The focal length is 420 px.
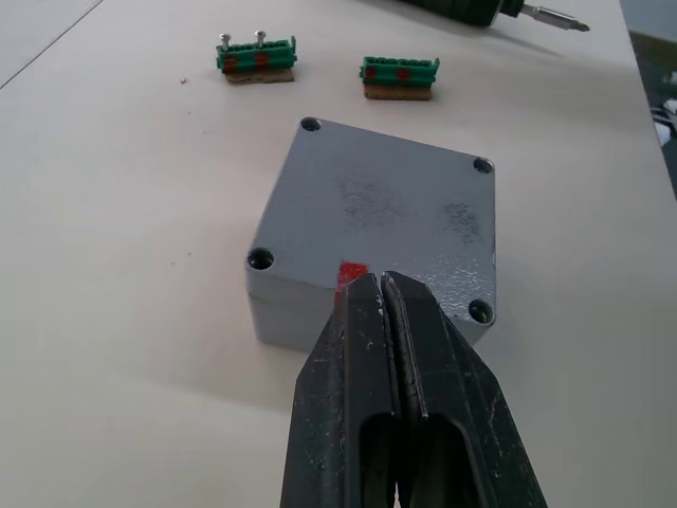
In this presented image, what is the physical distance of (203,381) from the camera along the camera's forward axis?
13.7cm

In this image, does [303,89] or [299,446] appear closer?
[299,446]

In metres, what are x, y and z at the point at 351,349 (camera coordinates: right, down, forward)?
(0.002, 0.015, 0.064)

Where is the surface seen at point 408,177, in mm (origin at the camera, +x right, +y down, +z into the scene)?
(23, -26, 138)

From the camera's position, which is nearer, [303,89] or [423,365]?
[423,365]

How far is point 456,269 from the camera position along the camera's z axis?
0.119 metres

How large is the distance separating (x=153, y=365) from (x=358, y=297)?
92 millimetres

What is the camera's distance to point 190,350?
0.142 metres

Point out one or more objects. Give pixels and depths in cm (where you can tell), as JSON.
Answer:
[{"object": "grey lid", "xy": [391, 206], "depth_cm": 13.1}, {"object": "electric screwdriver", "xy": [465, 7]}]

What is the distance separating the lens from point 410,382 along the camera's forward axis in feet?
0.199

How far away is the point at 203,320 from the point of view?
0.148m

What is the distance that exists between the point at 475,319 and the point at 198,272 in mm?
102

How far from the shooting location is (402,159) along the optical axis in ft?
0.467

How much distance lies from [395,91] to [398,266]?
15.3 cm

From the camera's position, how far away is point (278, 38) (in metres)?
0.256

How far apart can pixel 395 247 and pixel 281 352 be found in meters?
0.057

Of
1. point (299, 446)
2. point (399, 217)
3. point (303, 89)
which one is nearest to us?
point (299, 446)

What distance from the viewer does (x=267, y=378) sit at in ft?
0.460
